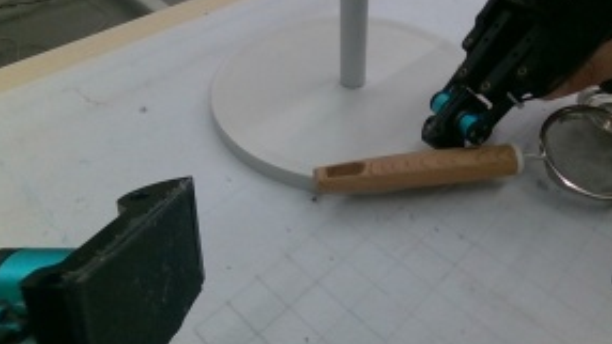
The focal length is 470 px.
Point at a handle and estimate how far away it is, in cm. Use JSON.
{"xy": [454, 165], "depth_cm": 27.0}
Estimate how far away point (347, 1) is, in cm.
30.0
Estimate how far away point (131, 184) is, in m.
0.29
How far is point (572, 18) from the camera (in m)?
0.24
